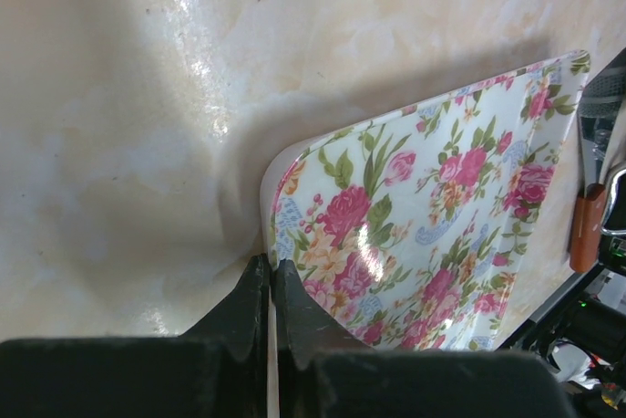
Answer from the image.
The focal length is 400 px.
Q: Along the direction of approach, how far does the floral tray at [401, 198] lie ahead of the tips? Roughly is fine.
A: Depth-wise, along the approach, the floral tray at [401, 198] lies in front of the fingers by 5 cm.
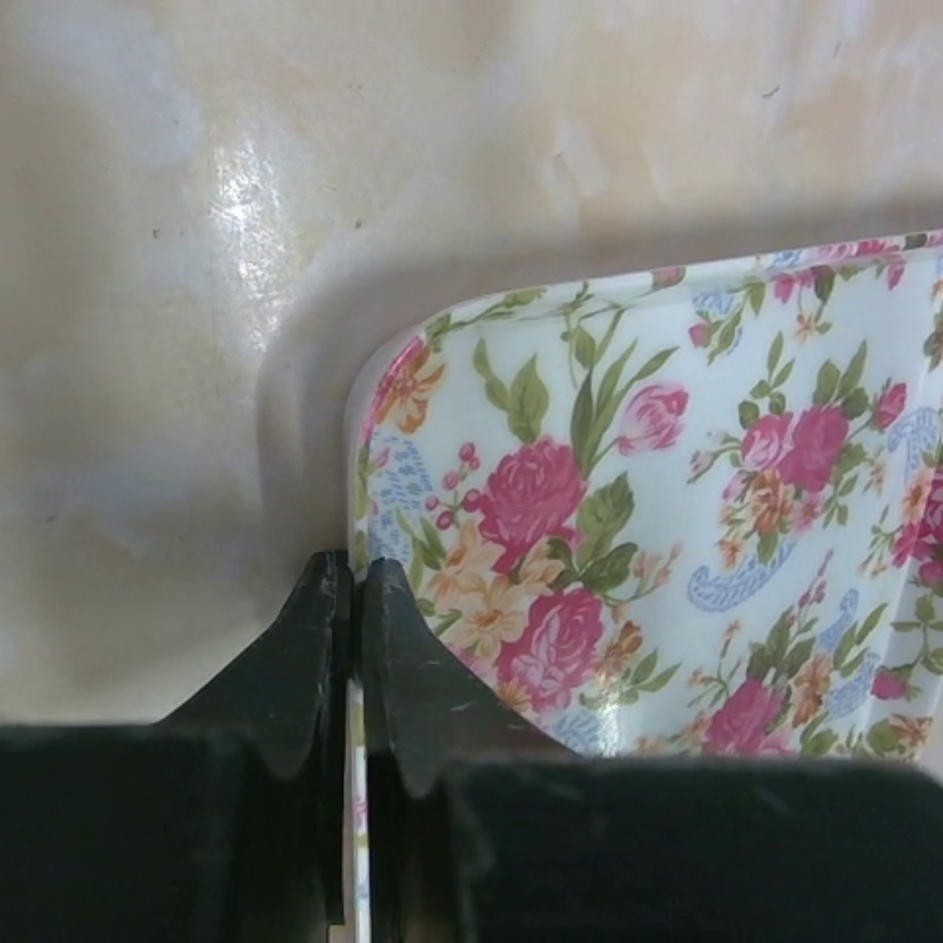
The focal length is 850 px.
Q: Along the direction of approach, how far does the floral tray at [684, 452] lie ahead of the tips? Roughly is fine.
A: Depth-wise, along the approach, the floral tray at [684, 452] lies in front of the fingers by 4 cm.
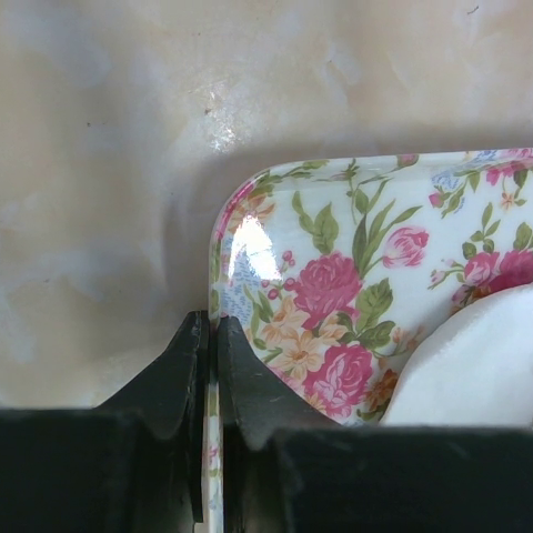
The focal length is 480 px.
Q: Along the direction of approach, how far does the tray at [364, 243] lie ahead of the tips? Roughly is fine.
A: Depth-wise, along the approach, the tray at [364, 243] lies in front of the fingers by 3 cm.
